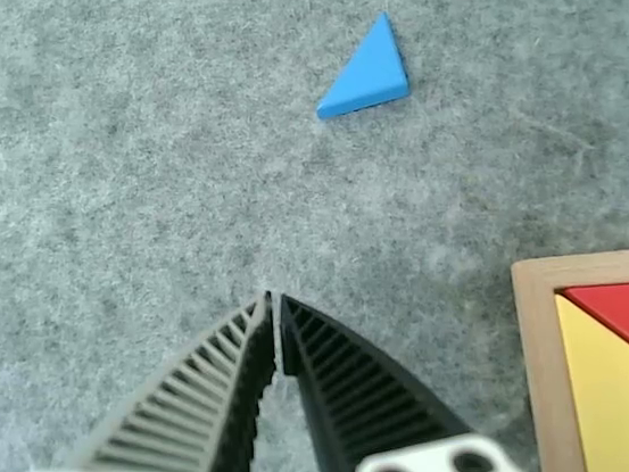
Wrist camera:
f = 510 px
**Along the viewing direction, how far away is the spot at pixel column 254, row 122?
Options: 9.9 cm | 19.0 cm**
19.0 cm

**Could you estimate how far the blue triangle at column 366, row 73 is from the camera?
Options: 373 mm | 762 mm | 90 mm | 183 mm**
183 mm

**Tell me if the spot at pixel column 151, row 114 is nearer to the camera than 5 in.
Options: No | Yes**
No

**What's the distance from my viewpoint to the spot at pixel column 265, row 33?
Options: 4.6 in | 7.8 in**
7.8 in

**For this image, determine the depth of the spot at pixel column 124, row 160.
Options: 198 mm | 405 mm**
198 mm

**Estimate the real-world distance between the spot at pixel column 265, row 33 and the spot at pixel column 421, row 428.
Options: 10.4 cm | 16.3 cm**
16.3 cm

